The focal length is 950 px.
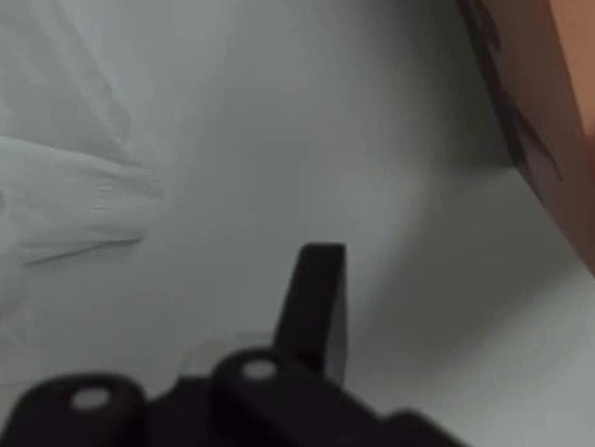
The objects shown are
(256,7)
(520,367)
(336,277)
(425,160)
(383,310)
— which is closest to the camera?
(336,277)

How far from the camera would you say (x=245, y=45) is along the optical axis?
371 millimetres

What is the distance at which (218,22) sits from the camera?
0.363 metres

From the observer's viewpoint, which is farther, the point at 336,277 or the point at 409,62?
the point at 409,62

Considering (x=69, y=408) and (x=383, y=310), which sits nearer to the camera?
(x=69, y=408)

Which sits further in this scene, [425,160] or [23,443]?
[425,160]

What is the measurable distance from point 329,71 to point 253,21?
39 millimetres

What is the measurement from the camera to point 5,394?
453 mm

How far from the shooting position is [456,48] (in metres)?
0.392

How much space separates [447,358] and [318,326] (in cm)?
39.2

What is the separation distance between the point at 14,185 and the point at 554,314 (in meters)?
0.287

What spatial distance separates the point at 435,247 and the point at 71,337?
171mm

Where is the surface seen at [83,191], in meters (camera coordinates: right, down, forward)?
(-0.082, -0.013, 0.385)

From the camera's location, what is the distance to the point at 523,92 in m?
0.333

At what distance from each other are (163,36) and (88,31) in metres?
0.026

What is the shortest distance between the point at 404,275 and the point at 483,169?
0.068m

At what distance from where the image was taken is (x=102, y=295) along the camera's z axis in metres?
0.431

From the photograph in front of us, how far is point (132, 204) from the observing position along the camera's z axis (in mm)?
394

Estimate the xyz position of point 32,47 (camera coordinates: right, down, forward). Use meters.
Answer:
(-0.092, -0.063, 0.348)

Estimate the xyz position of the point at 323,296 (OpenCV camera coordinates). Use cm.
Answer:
(0.4, 1.0, 13.8)

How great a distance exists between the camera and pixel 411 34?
1.257ft

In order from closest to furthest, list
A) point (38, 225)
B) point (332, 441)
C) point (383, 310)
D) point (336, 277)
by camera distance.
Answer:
point (332, 441) < point (336, 277) < point (38, 225) < point (383, 310)

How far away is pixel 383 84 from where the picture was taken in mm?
395
